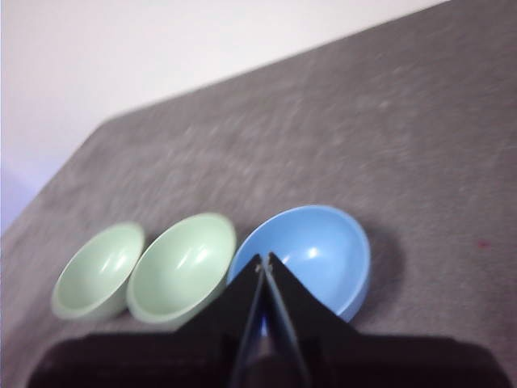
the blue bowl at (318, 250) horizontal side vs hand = Right.
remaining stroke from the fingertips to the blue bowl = 8.5 inches.
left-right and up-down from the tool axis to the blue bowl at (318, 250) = Right by 2.2 inches, then down by 4.7 inches.
